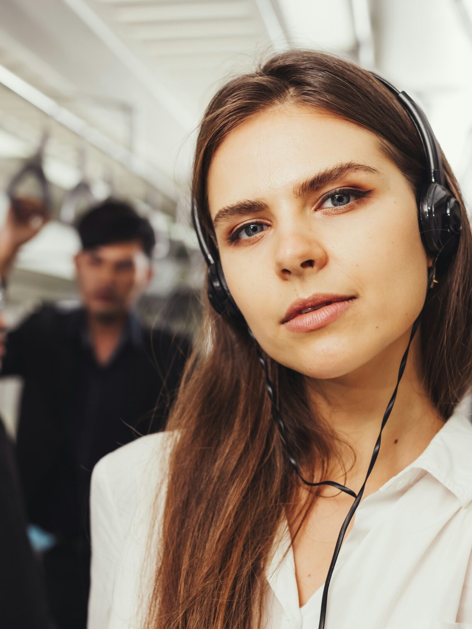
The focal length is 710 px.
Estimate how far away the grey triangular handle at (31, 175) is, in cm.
280.7
